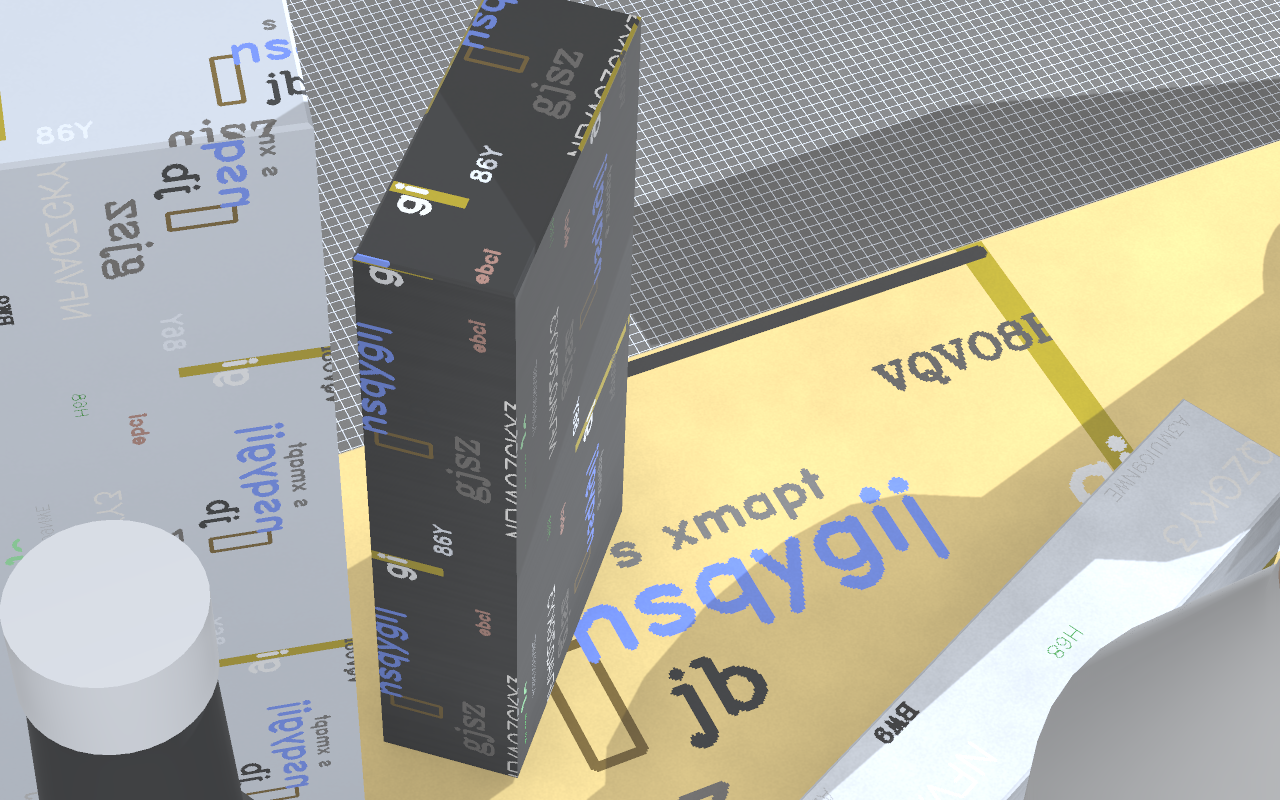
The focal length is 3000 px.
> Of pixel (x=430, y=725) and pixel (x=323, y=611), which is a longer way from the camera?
pixel (x=430, y=725)
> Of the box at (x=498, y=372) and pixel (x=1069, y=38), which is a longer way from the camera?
pixel (x=1069, y=38)
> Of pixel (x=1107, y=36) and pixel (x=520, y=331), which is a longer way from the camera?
pixel (x=1107, y=36)
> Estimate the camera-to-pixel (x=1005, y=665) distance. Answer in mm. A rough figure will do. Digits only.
744
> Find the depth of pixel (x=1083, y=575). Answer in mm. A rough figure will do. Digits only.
763
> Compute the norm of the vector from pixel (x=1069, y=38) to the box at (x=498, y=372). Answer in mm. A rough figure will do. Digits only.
1641
